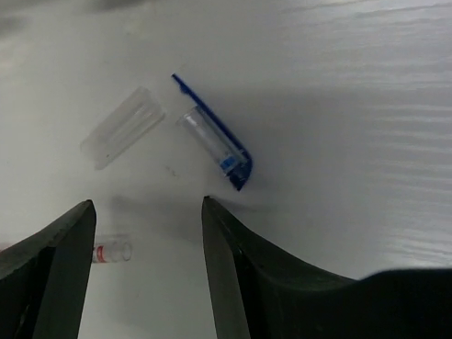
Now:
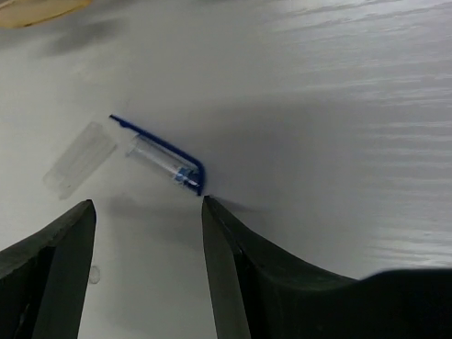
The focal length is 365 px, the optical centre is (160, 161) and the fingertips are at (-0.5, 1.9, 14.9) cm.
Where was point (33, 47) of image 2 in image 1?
[79, 2]
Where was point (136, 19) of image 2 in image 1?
out of view
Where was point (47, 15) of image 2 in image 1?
out of view
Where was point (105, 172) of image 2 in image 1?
[149, 142]
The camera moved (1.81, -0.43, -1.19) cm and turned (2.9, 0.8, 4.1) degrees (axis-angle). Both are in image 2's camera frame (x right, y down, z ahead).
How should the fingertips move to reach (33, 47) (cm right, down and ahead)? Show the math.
In image 1: (79, 2)
Lens distortion: small
Without the rotation = (79, 2) rotated by (-2.9, -0.8, -4.1) degrees = (65, 29)
Parallax in x = 65 − 33 = 32 px
Pixels from centre = 65 − 160 = -95 px
Depth = (focal length × move right − pixels from centre × move ahead) / parallax = (365 × 1.81 − (-95) × (-1.19)) / 32 = (660.65 − 113.05) / 32 = 547.6 / 32 = 17.1 cm
Right of the camera = (x − centre x) × depth / focal length = (33 − 160) × 17.1 / 365 = -5.9 cm
Down from the camera = (y − centre y) × depth / focal length = (47 − 161) × 17.1 / 365 = -5.3 cm
From the fingertips = (right, down, depth) − fingertips = (-5.9, -5.3, 17.1) − (-0.5, 1.9, 14.9) = (-5.4, -7.2, 2.2) cm
Would the fingertips close on that exact spot? no
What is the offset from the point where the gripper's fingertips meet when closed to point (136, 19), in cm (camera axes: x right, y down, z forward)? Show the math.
In image 1: out of view, so can't triangulate
Depth by eye ≈ 14.7 cm
Right of the camera = (x − centre x) × depth / focal length = (136 − 160) × 14.7 / 365 = -1.0 cm
Down from the camera = (y − centre y) × depth / focal length = (19 − 161) × 14.7 / 365 = -5.7 cm
From the fingertips = (right, down, depth) − fingertips = (-1.0, -5.7, 14.7) − (-0.5, 1.9, 14.9) = (-0.5, -7.6, -0.2) cm
Would the fingertips close on that exact spot? no
